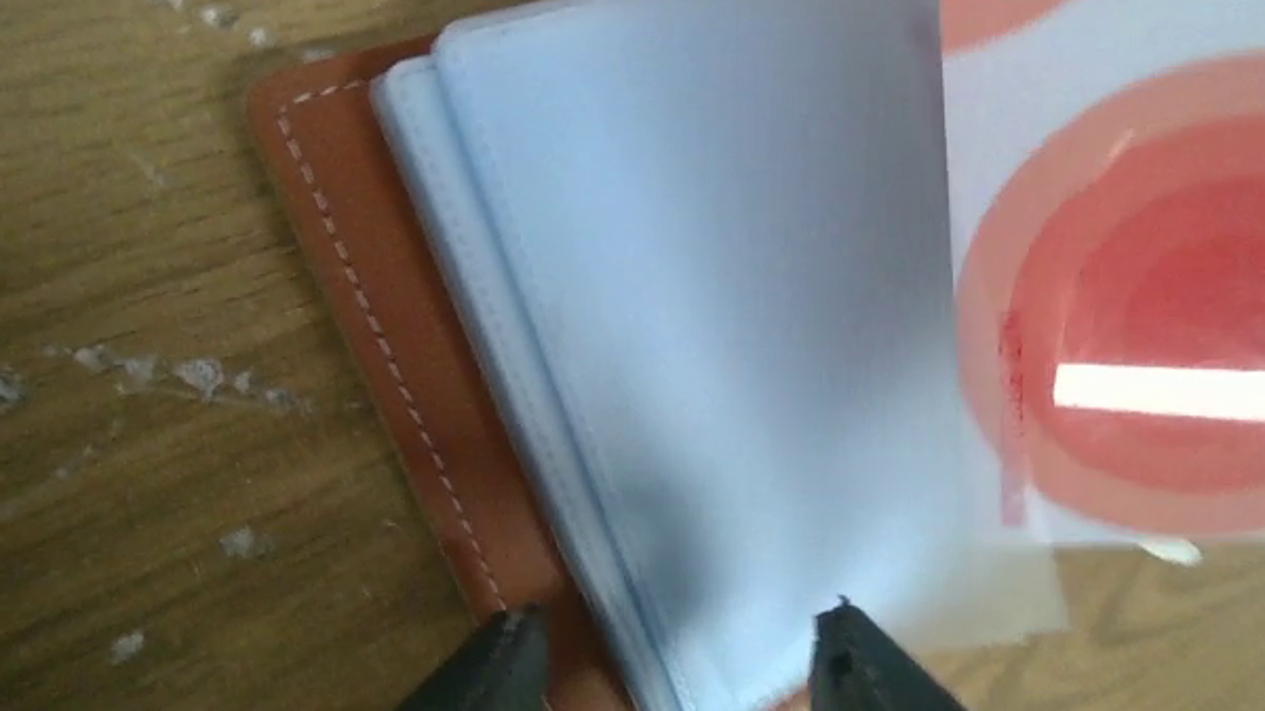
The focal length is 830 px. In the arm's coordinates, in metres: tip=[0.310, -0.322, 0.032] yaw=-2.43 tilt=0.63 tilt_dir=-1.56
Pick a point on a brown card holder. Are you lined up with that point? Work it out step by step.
Brown card holder: at (310, 114)
Going straight down, the gripper lands at: (639, 634)
Gap right in the picture ≈ -0.038 m
Gap up in the picture ≈ 0.063 m
Picture right, in the arm's axes = (cos(yaw), sin(yaw)) = (cos(-2.43), sin(-2.43)) = (-0.757, -0.653)
Picture up, in the arm's axes = (-sin(yaw), cos(yaw)) = (0.653, -0.757)
Move = gap right * picture right + gap up * picture up = -0.038 * (-0.757, -0.653) + 0.063 * (0.653, -0.757) = (0.070, -0.023) m
New position = tip + move = (0.310, -0.322) + (0.070, -0.023) = (0.380, -0.345) m
Distance to move = sqrt(0.070^2 + (-0.023)^2) = 0.074 m
Lined up (within 0.02 m)? 0.074 >= 0.02, so no
